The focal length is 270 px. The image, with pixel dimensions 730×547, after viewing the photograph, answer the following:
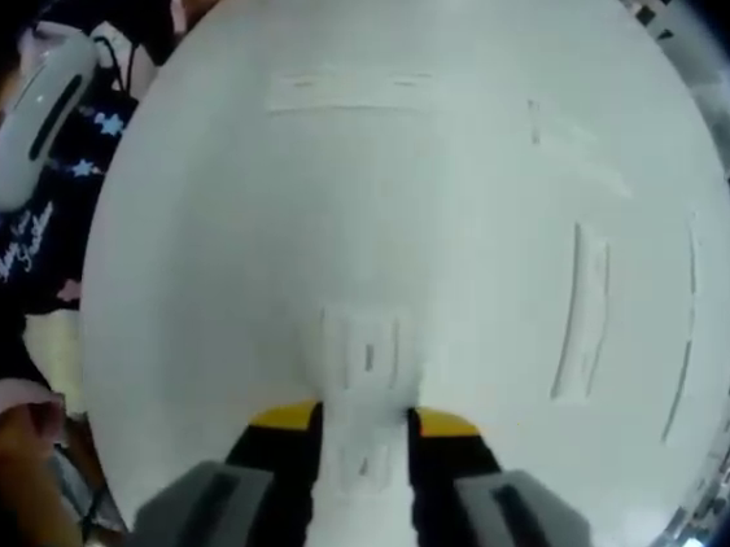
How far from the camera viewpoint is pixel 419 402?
0.380 feet

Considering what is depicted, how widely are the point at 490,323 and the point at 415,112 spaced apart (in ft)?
0.38

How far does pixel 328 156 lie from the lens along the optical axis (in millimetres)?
124

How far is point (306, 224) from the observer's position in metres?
0.12

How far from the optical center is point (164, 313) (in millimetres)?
118

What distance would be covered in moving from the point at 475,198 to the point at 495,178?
19mm

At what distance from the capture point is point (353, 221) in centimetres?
12.2

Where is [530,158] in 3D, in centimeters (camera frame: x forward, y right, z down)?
(12.6, 9.6, -6.6)

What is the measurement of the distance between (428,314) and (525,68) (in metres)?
0.20

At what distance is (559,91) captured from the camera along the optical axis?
0.13m

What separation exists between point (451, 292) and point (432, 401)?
2.06 inches

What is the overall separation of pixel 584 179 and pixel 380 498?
0.23m

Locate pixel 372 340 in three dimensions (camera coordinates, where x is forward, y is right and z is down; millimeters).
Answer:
(118, 3, 29)

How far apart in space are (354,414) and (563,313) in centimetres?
12.1

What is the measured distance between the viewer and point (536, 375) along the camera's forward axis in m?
0.12

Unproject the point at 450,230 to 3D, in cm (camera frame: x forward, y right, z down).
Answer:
(12.2, 4.0, -2.0)

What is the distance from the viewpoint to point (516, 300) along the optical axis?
120mm

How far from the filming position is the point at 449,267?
120 millimetres
